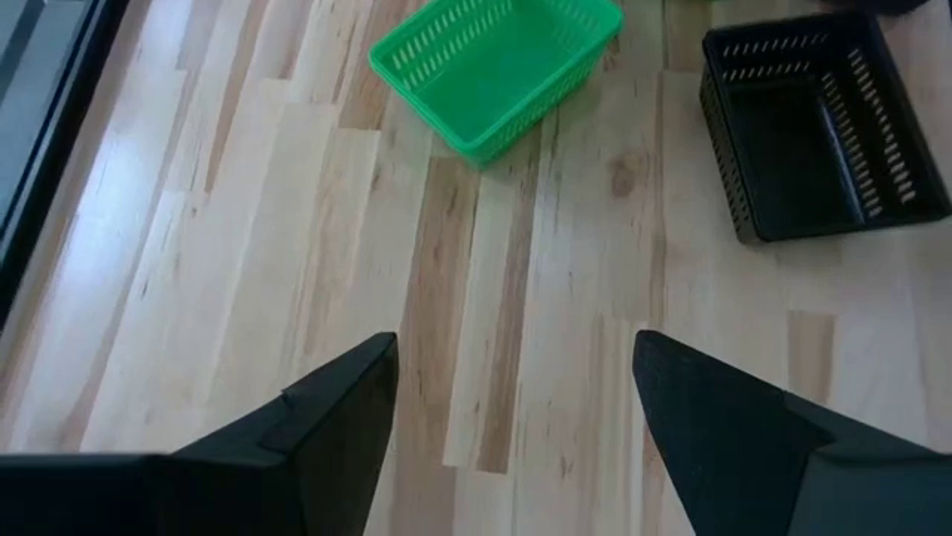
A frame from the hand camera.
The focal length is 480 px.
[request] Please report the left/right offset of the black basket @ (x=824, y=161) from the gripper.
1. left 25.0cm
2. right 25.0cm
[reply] 2. right 25.0cm
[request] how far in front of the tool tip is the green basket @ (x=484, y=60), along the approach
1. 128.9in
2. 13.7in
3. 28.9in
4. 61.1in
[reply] 2. 13.7in
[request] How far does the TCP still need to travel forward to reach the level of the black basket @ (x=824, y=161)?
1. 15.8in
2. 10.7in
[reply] 2. 10.7in
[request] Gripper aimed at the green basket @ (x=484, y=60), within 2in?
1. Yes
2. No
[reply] 2. No
